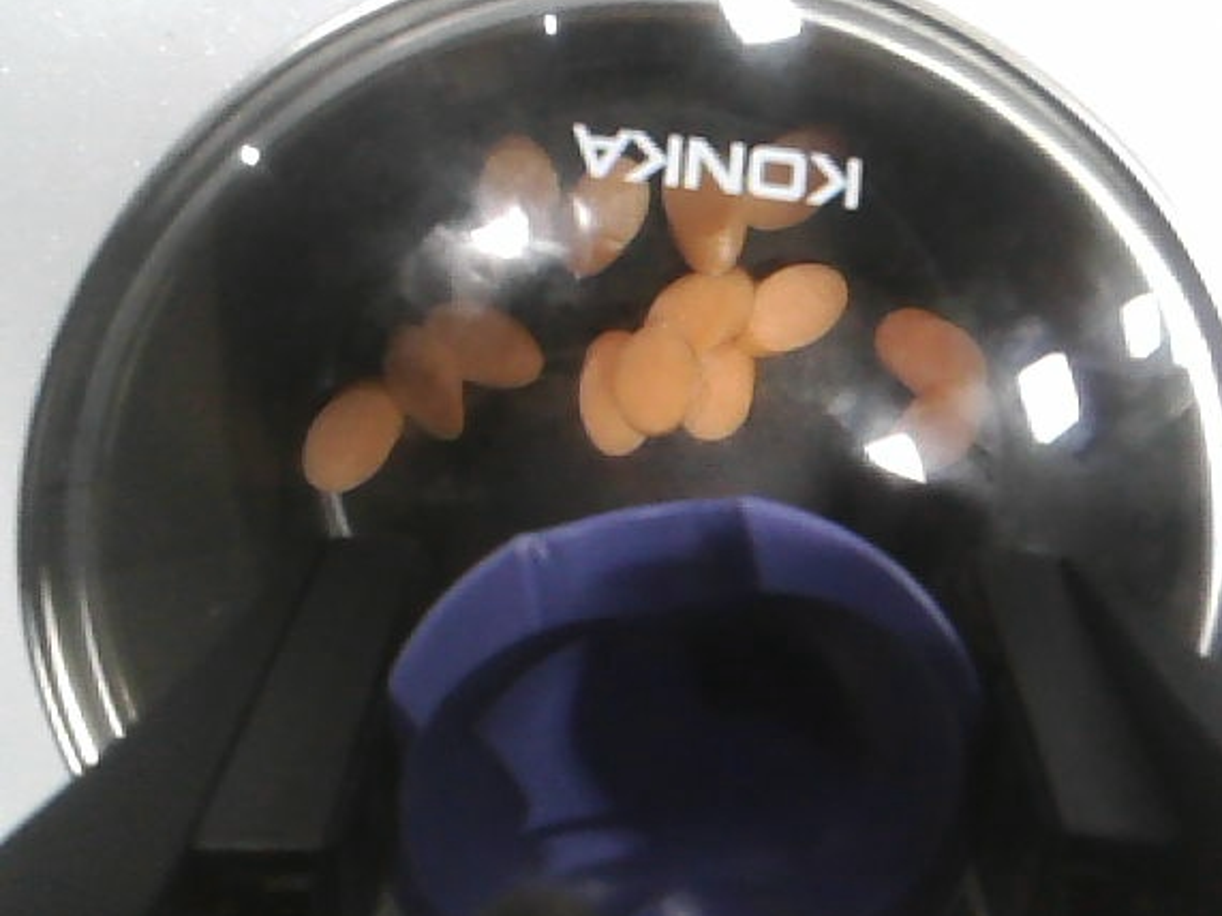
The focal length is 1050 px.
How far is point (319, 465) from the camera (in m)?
0.220
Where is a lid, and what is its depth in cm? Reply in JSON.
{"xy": [392, 289], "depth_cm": 21.5}
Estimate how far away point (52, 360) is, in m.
0.142
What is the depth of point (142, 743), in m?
0.076
